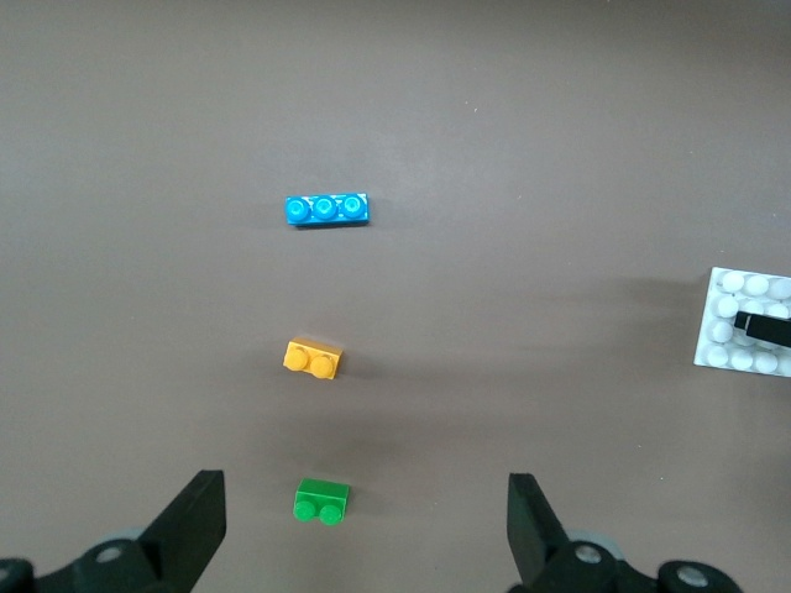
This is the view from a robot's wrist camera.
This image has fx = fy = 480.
1. Euclidean distance, fingertips → the blue brick? Give it in m.
About 0.419m.
2. Euclidean distance, fingertips → the yellow block? Give it in m.
About 0.413m.
